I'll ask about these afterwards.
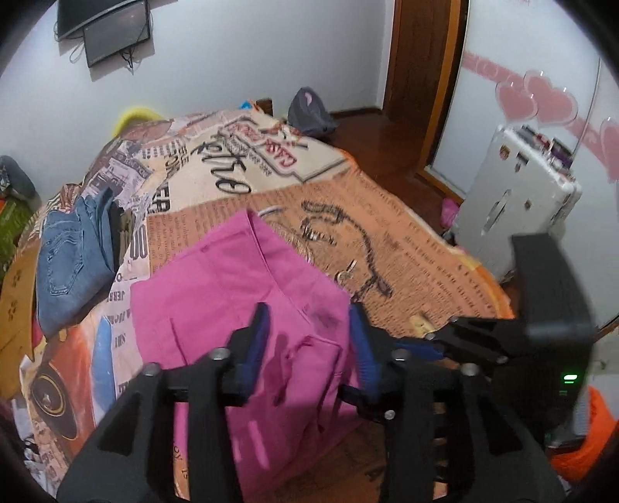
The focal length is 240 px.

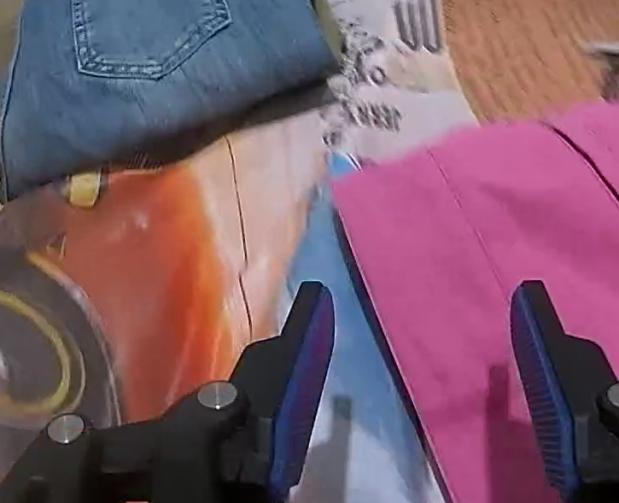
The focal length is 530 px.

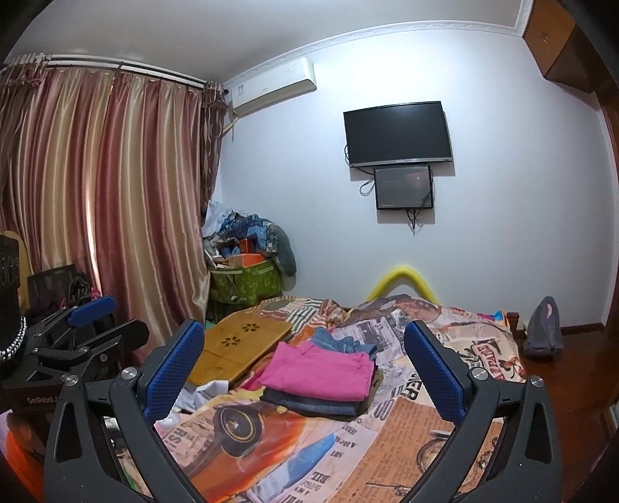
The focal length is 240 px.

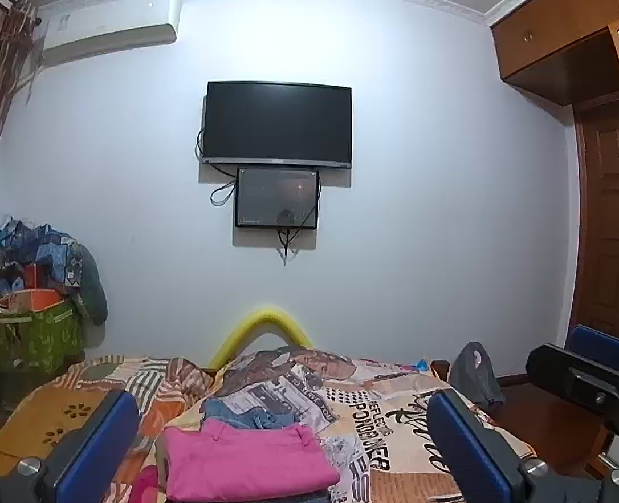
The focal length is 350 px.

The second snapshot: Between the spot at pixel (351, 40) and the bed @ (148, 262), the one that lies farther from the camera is the spot at pixel (351, 40).
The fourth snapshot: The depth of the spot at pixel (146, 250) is sixty-four inches.
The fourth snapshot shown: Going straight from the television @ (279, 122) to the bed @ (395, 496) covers sixty-two inches.
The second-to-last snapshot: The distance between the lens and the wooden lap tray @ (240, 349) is thirty-three inches.
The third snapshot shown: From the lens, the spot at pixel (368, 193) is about sixty-three inches away.
